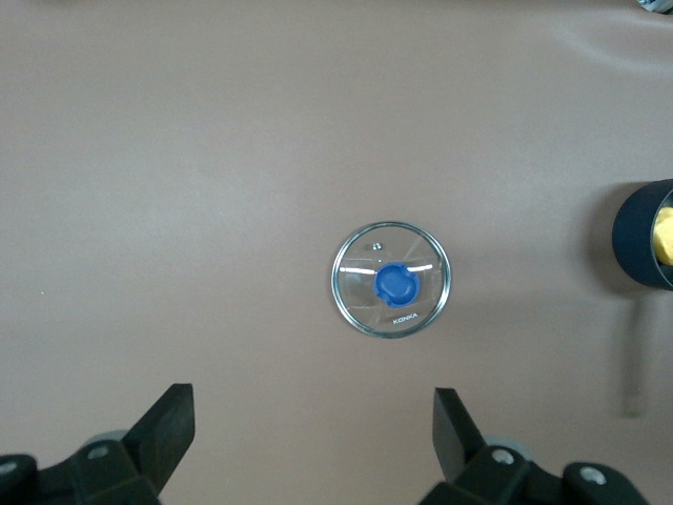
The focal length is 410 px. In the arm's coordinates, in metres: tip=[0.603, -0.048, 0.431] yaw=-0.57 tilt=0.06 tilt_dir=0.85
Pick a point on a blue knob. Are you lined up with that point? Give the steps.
Blue knob: at (395, 284)
Going straight down, the gripper lands at: (330, 291)
Error right in the picture ≈ 0.088 m
Error up in the picture ≈ 0.014 m
Picture right, in the arm's axes = (cos(yaw), sin(yaw)) = (cos(-0.57), sin(-0.57)) = (0.842, -0.540)
Picture up, in the arm's axes = (-sin(yaw), cos(yaw)) = (0.540, 0.842)
Move = error right × picture right + error up × picture up = 0.088 × (0.842, -0.540) + 0.014 × (0.540, 0.842) = (0.082, -0.036) m
Target = tip + move = (0.603, -0.048) + (0.082, -0.036) = (0.685, -0.084) m
Distance to move = √(0.082² + (-0.036)²) = 0.090 m
Lined up (within 0.02 m)? 0.090 ≥ 0.02, so no
